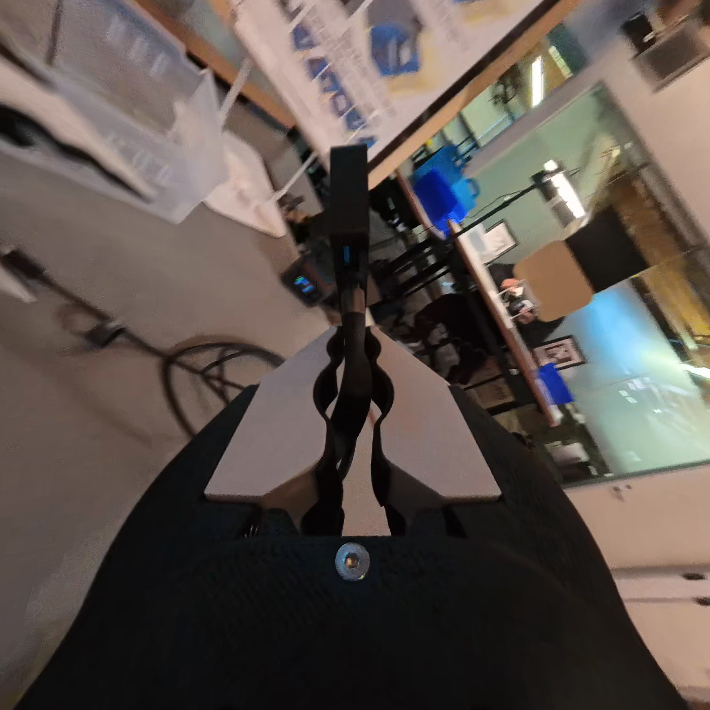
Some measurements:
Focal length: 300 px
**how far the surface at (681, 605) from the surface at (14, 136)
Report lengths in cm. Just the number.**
516

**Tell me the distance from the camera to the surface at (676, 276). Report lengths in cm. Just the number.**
285

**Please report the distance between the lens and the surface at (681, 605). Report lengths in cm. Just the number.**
296

